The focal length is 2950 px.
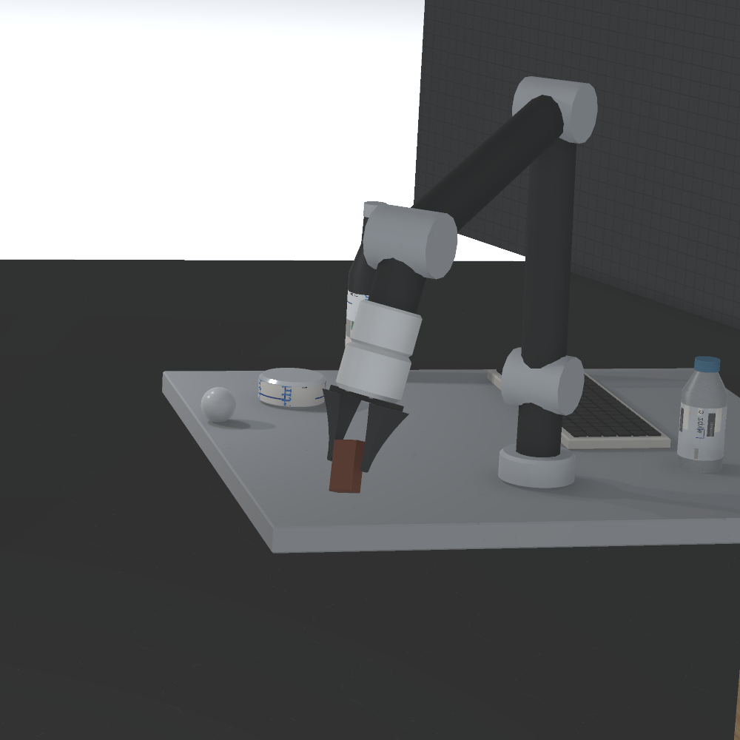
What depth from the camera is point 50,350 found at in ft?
23.383

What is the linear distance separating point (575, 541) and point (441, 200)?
452mm

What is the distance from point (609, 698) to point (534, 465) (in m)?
1.603

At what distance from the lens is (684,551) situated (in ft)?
18.835

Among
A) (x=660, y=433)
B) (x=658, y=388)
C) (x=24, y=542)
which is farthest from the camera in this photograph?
(x=24, y=542)

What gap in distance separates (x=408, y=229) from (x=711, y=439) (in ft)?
2.149

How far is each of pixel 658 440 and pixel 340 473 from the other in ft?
2.246

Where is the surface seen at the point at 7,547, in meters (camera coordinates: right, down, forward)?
(-0.680, 0.334, 5.537)

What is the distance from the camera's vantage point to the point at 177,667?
4927 millimetres

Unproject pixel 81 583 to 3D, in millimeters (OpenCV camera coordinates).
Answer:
(-523, 387, 5348)

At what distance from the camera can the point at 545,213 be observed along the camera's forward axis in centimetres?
330.5

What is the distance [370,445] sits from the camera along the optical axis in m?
2.991

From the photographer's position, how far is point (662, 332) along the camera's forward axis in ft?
25.187

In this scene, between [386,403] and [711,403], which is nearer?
[386,403]

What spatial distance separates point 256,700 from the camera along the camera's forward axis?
4791mm

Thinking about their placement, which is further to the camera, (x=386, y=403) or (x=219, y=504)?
(x=219, y=504)

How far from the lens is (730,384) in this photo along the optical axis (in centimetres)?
714.3
